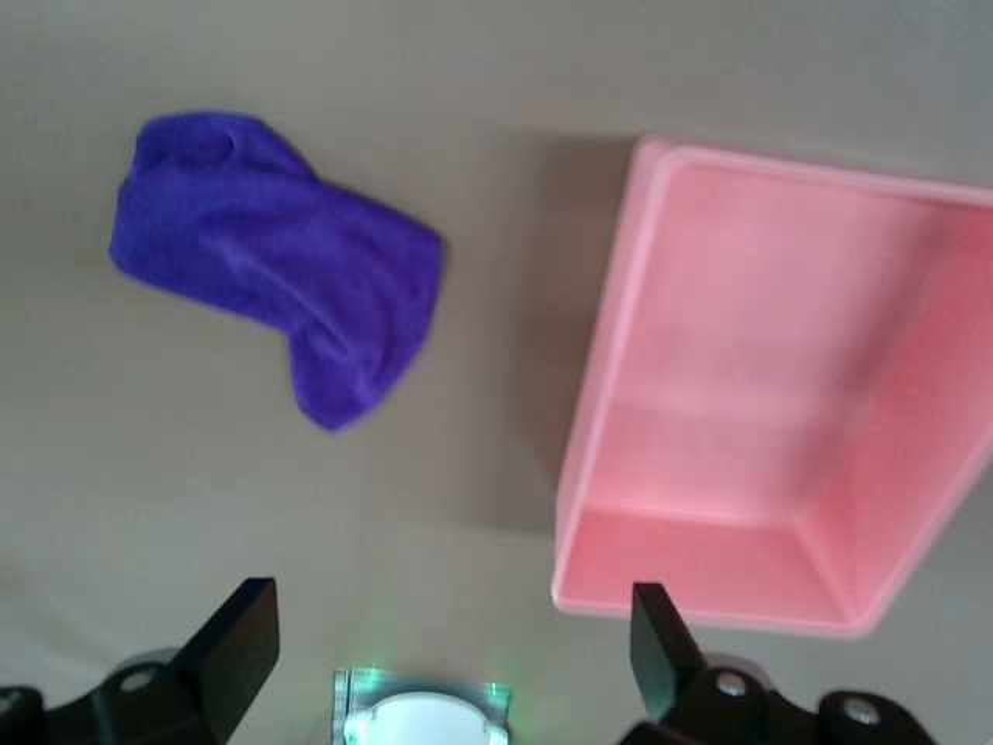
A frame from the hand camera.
Query: how far left or right do the fingers have to go to be in line with the pink rectangular plastic bin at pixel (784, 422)
(a) left: 23.3 centimetres (b) right: 23.3 centimetres
Result: (b)
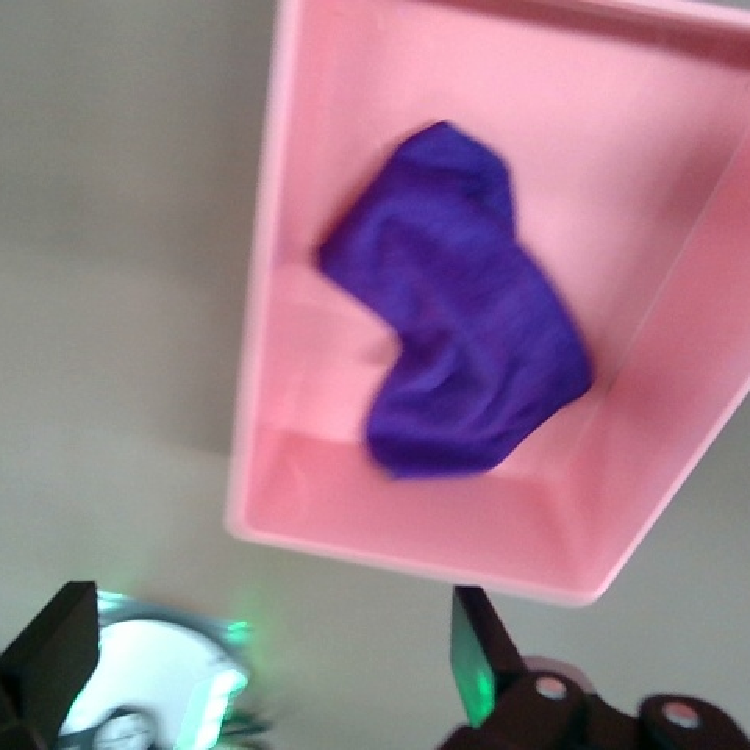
Query: how far left or right do the fingers have to go to be in line with the pink rectangular plastic bin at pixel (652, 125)
(a) right: 18.4 centimetres (b) left: 18.4 centimetres
Result: (a)
